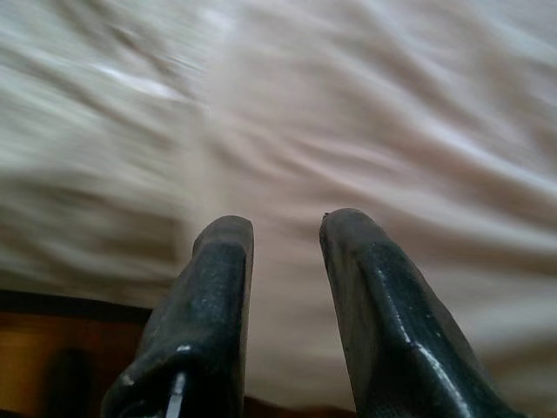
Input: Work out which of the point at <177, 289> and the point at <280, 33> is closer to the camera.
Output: The point at <177, 289>.
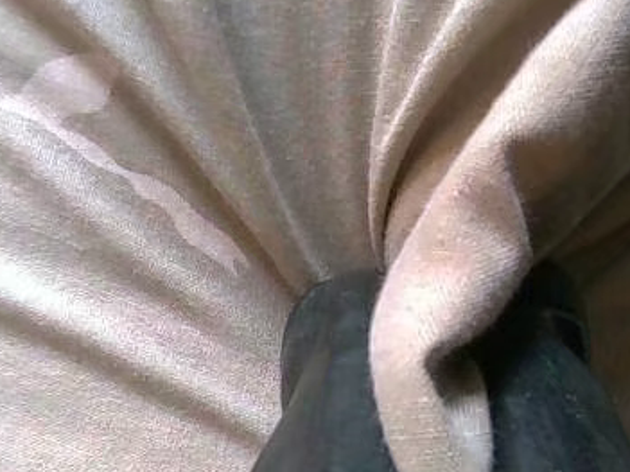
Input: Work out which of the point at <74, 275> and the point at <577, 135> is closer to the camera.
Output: The point at <577, 135>.
